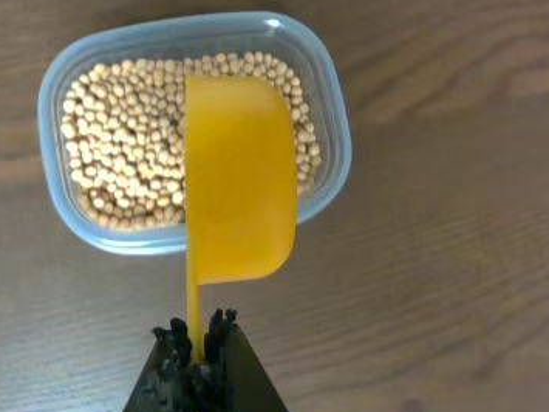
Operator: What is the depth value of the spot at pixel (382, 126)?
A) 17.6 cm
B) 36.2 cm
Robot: B
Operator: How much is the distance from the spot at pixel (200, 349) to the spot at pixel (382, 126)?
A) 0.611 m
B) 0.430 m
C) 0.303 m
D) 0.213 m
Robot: C
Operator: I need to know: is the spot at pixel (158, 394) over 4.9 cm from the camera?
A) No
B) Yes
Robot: B
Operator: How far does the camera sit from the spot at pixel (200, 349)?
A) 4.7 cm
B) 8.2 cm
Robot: B
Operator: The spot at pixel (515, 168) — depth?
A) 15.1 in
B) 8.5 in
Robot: A
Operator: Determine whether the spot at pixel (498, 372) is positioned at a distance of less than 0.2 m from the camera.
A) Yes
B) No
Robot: B
